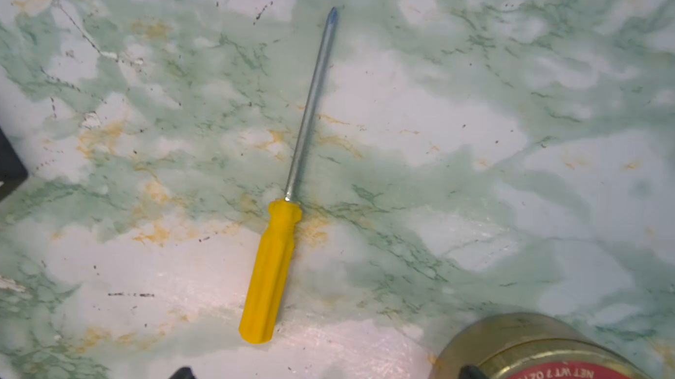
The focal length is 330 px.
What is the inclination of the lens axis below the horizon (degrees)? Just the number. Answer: 88
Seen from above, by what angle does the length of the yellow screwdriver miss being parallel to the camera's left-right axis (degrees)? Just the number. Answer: 75
